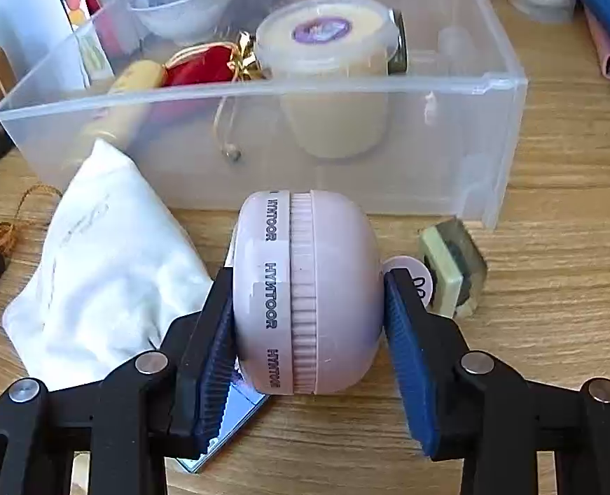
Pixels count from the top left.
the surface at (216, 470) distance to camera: 14 cm
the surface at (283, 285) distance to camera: 10 cm
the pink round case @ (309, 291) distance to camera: 10 cm
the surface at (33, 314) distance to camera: 18 cm
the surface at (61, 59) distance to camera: 23 cm
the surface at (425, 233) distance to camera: 15 cm
